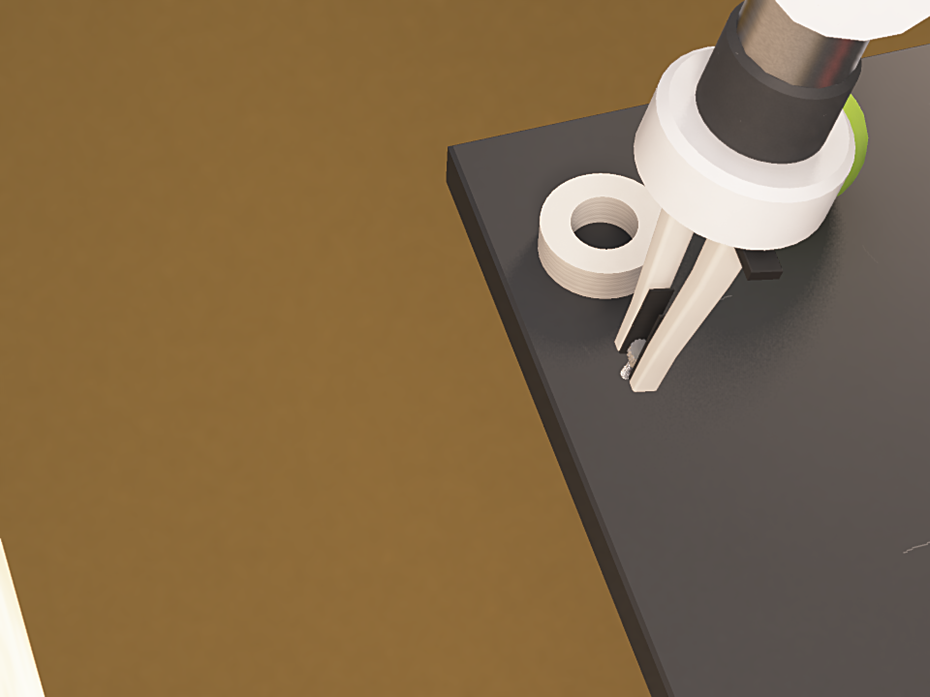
Let me check the distance from the point at (702,35) to the point at (802,9). I need it in centimetres. Tell me briefly.
157 centimetres or so.
Please report the distance between the lens and the point at (702,35). I need it in centimetres. Tell me briefly.
It's 285 centimetres away.
Where along the depth axis is the point at (715,30), counting from the camera, in centimetres? Tell me briefly.
About 285 centimetres.
How far does the point at (802,9) lie from the point of view of this shot, in centimetres? Tell me briefly.
129 centimetres.
Which sits in front relative to the camera, the point at (689,315) or the point at (287,485)? Tell me briefly.
The point at (689,315), by the look of it.
Say the depth of the point at (757,564). I need it in centimetres. Tell me briefly.
154 centimetres from the camera.
